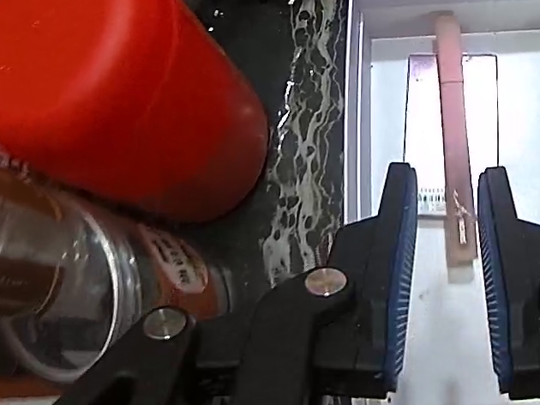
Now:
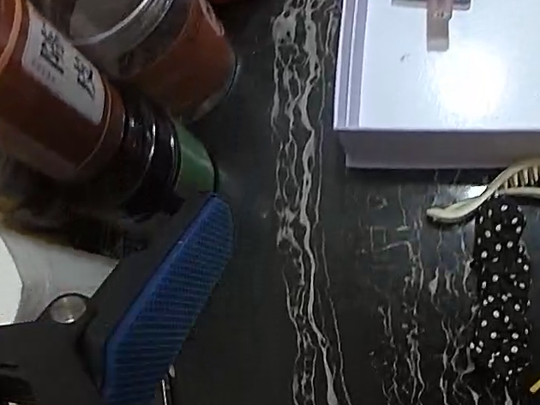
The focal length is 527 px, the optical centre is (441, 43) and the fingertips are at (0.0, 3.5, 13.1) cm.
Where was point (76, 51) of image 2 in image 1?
[53, 402]
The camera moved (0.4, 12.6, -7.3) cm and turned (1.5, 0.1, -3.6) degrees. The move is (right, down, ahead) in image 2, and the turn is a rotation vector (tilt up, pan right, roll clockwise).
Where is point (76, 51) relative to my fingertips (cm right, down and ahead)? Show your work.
In image 1: (53, 402)
Lens distortion: too large to triangulate
Depth by eye ≈ 19.0 cm
Right of the camera ≈ -15.9 cm
Down from the camera ≈ 0.4 cm
Offset = (right, down, depth) - fingertips = (-15.9, 0.4, 19.0) - (0.0, 3.5, 13.1) = (-15.9, -3.1, 5.9) cm
Between the fingers? no
